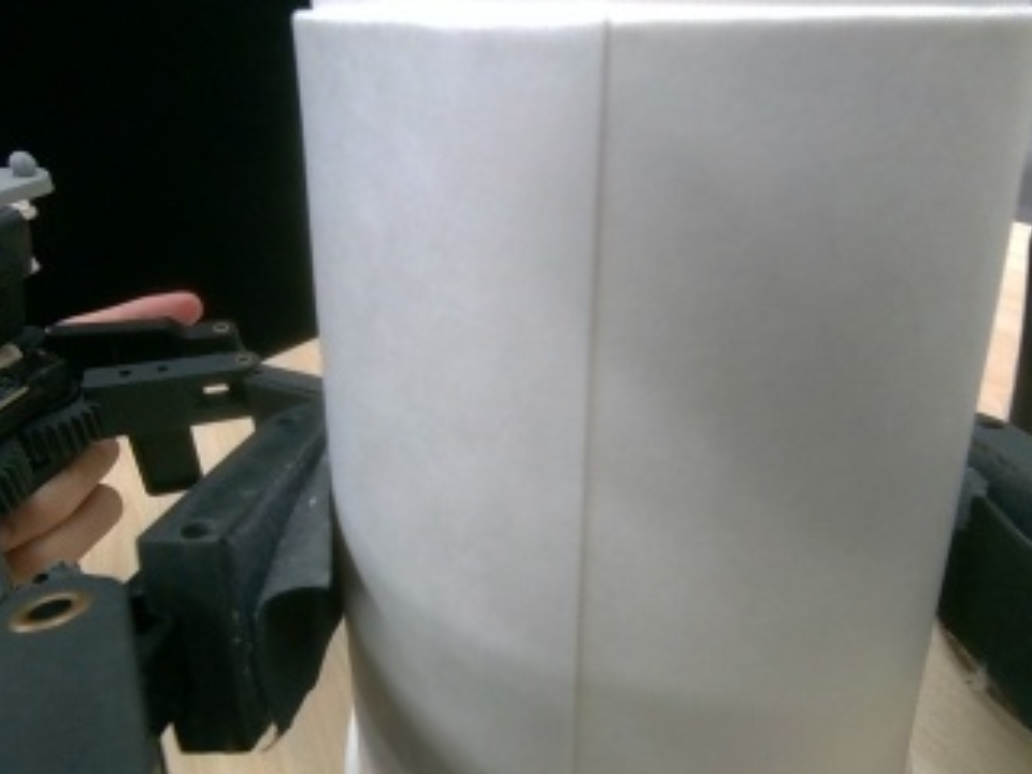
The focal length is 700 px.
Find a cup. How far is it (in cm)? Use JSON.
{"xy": [675, 388], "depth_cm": 5.1}
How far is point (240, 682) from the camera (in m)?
0.065
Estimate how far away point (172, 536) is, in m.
0.063
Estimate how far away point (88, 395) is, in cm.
19.8
